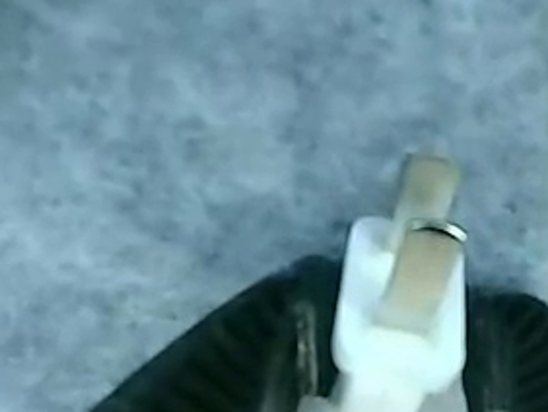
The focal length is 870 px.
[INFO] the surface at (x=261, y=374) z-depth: 4in
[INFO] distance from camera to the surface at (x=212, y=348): 4in
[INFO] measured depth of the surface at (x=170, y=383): 4in
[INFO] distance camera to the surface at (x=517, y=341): 4in
